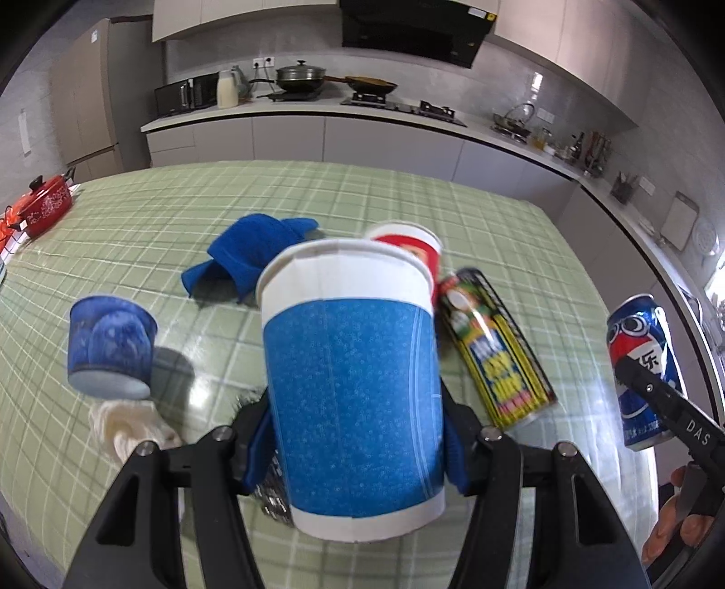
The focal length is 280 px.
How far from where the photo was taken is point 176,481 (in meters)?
0.060

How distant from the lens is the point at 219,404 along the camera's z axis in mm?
169

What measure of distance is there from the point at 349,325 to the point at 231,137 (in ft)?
5.725

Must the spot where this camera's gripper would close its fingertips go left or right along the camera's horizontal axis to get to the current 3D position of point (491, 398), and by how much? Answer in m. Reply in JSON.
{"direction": "right", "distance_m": 0.090}

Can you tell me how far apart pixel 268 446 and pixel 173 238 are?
0.996 feet

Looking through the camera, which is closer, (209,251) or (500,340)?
(500,340)

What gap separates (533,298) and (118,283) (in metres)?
0.473

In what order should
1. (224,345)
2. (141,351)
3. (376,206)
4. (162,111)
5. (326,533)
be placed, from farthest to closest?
(162,111)
(376,206)
(224,345)
(141,351)
(326,533)

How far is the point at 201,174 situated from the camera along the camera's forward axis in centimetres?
40.3

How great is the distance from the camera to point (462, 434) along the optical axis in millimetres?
75

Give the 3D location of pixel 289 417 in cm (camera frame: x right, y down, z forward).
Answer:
(-1.8, 3.1, 7.3)

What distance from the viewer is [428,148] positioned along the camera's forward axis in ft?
4.206

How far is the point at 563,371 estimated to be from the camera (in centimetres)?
21.0

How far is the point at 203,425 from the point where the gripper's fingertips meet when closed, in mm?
115

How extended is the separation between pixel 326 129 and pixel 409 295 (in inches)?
60.09

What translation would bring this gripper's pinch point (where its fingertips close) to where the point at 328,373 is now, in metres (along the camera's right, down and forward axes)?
(-0.006, -0.018, -0.060)

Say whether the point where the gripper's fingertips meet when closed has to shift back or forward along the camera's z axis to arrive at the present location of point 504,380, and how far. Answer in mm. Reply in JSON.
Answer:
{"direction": "forward", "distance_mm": 25}

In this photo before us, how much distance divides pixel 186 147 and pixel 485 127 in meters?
1.956

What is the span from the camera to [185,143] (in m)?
1.296

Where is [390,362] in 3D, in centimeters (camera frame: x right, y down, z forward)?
(1.0, 1.4, 7.4)

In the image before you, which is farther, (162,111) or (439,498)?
(162,111)

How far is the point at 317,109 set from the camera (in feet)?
3.883

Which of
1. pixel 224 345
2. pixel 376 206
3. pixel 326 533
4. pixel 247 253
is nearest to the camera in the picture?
pixel 326 533

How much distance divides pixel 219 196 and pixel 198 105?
1.665 m

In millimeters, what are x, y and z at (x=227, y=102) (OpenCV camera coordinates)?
(-742, -1216, 1157)

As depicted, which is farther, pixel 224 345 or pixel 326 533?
pixel 224 345

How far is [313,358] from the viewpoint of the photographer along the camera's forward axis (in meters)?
0.072
